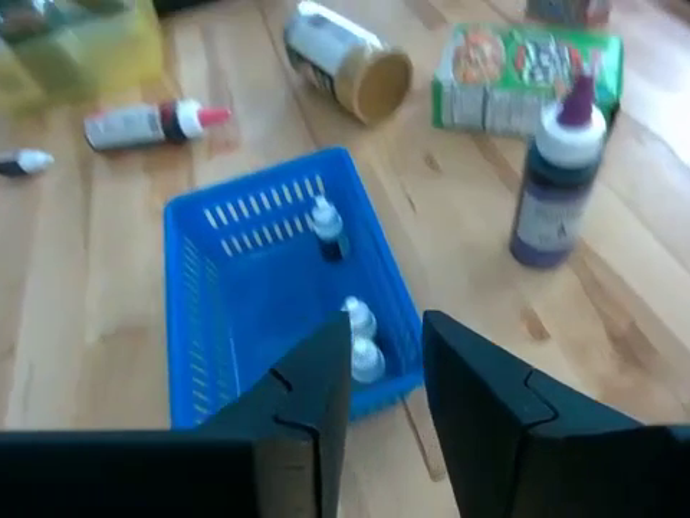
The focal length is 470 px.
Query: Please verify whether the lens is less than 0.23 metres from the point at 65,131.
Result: No
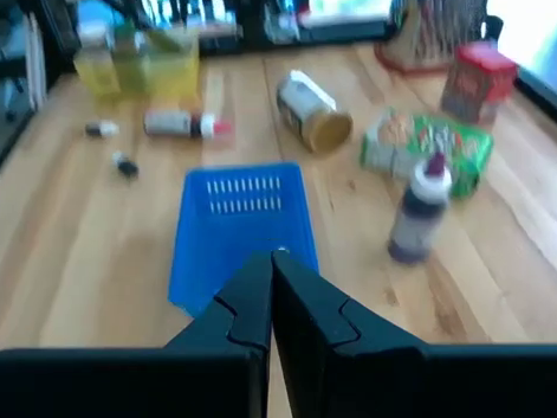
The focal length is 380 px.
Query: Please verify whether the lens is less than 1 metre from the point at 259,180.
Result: Yes
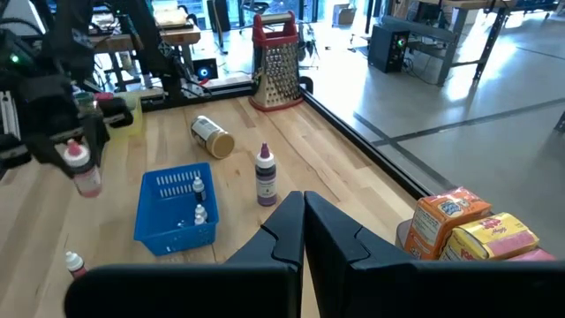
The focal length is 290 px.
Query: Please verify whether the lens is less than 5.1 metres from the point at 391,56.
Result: Yes
